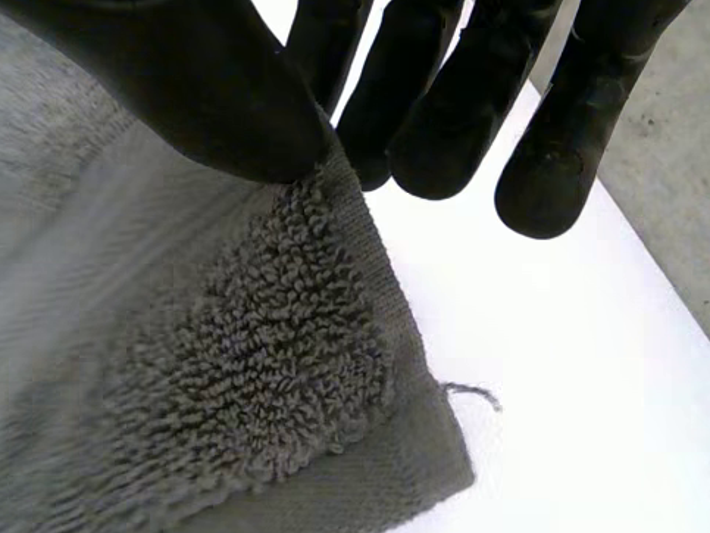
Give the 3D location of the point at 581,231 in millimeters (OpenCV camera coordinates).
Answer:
(229, -35, 583)

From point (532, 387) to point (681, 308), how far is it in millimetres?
232

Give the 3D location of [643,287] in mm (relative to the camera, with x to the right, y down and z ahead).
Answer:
(295, 21, 591)

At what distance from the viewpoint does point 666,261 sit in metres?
0.61

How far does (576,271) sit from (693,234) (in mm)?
140

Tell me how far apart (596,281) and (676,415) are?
0.458 feet

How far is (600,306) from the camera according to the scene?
55.4 centimetres

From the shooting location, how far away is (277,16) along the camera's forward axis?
51.8 centimetres

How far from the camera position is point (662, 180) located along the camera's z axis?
0.59 meters

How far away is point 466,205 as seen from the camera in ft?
1.74

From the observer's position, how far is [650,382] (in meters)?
0.54

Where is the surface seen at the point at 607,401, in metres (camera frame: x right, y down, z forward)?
(0.222, 0.118, 0.512)

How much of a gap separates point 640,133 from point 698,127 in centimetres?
5.5

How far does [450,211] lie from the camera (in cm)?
52.0

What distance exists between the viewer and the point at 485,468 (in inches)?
17.28

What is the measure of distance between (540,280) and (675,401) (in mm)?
172

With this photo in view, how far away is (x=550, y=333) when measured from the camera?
515 millimetres
